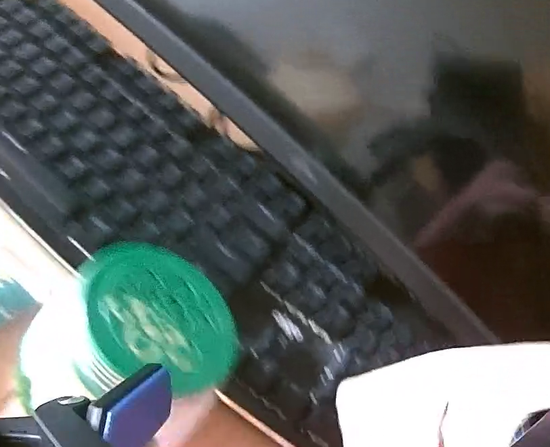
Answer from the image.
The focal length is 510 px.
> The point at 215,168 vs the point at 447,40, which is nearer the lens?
point at 447,40
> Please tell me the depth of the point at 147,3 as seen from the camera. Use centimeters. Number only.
26.8
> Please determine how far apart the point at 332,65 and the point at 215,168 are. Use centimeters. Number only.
9.9
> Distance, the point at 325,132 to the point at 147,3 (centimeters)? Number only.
12.7
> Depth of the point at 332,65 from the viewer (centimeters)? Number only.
24.2
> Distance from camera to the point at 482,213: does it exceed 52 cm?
No.
